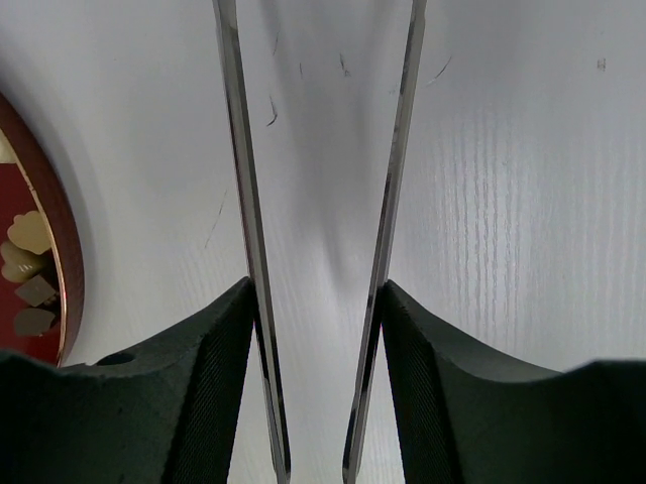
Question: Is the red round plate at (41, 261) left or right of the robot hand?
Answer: left

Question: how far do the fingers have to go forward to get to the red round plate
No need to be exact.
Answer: 2 in

